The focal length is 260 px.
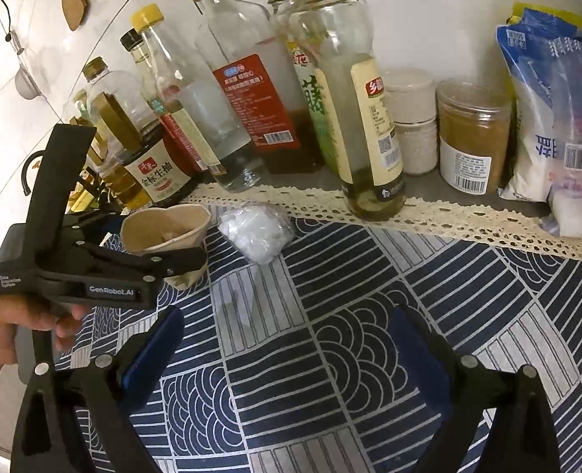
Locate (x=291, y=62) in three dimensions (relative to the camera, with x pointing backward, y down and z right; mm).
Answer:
(-185, -152, 1)

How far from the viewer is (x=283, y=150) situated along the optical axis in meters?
0.260

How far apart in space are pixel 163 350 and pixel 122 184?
401mm

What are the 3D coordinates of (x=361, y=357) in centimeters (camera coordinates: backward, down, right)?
(-14.4, 7.6, 4.5)

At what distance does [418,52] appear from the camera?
0.510 feet

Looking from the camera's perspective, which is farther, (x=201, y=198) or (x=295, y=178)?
(x=201, y=198)

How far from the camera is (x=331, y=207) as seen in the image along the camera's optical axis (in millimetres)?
231

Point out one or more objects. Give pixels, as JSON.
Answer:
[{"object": "sink tap", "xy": [23, 177]}]

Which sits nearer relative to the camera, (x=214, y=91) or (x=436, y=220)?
(x=436, y=220)

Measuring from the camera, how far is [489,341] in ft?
0.370

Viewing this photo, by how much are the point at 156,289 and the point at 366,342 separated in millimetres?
133

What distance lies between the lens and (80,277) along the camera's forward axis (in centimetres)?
10.6

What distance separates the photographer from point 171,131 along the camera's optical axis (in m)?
0.280

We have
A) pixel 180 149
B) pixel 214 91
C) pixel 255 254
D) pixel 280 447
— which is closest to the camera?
pixel 280 447

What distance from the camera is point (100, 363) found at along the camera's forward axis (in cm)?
6.0

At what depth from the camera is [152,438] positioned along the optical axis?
0.475 ft

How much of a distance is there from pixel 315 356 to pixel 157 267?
0.118 m

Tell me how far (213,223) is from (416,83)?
247 millimetres
